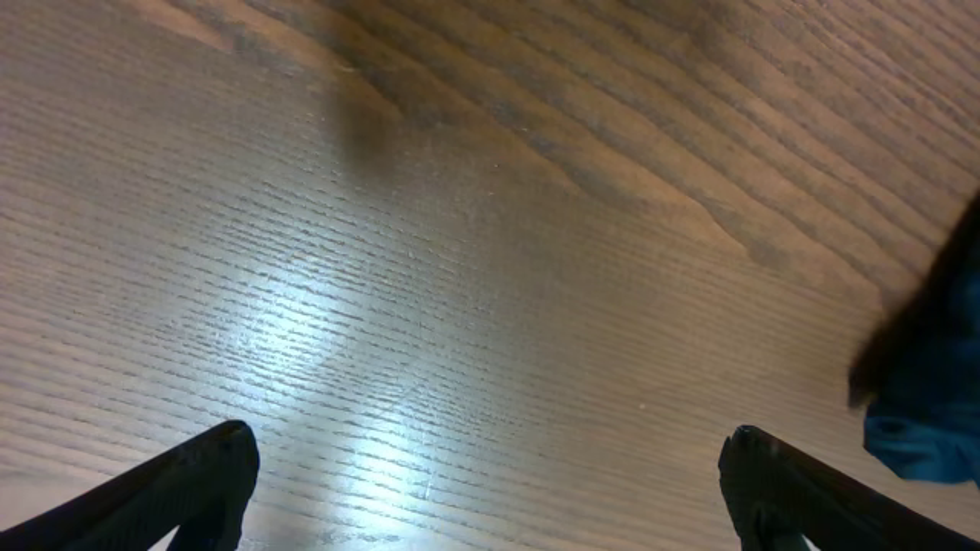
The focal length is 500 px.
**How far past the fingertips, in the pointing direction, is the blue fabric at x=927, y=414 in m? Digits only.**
0.119

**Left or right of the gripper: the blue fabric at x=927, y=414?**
right

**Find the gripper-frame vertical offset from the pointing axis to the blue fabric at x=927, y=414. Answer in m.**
0.097 down

